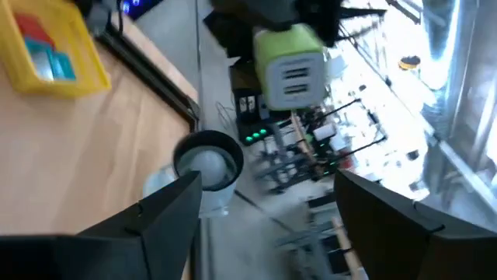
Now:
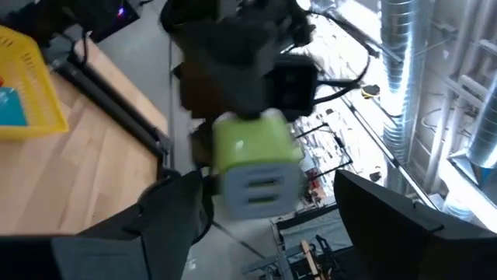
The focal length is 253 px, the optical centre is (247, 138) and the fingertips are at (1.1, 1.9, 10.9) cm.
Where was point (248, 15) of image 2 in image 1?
out of view
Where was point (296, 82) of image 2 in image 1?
[320, 13]
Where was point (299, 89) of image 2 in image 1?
[323, 19]
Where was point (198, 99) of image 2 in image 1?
[233, 40]
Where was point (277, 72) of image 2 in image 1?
[302, 4]
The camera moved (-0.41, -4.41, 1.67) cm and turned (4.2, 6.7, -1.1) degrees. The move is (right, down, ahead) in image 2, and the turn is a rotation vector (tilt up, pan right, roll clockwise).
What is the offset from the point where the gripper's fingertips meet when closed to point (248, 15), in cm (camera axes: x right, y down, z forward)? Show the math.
Same point in image 1: out of view, so can't triangulate
Depth ≈ 19.1 cm
Right of the camera = (x − centre x) × depth / focal length = (248 − 247) × 19.1 / 253 = 0.1 cm
Down from the camera = (y − centre y) × depth / focal length = (15 − 138) × 19.1 / 253 = -9.3 cm
Offset = (right, down, depth) − fingertips = (0.1, -9.3, 19.1) − (1.1, 1.9, 10.9) = (-1.0, -11.2, 8.2) cm
Would closing now pinch that exact spot? no
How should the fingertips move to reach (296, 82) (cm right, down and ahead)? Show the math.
Same point in image 1: (320, 13)
Lens distortion: small
Without the rotation = (320, 13) rotated by (-4.2, -6.7, 1.1) degrees = (289, 39)
Shift in y = 39 − 82 = -43 px
Pixels from centre = 39 − 138 = -99 px
Depth = (focal length × move down − pixels from centre × move ahead) / shift = (253 × (-4.41) − (-99) × 1.67) / (-43) = (-1115.73 − (-165.33)) / (-43) = -950.4 / (-43) = 22.1 cm
Right of the camera = (x − centre x) × depth / focal length = (296 − 247) × 22.1 / 253 = 4.3 cm
Down from the camera = (y − centre y) × depth / focal length = (82 − 138) × 22.1 / 253 = -4.9 cm
Offset = (right, down, depth) − fingertips = (4.3, -4.9, 22.1) − (1.1, 1.9, 10.9) = (3.2, -6.8, 11.2) cm
Would closing now pinch that exact spot? no
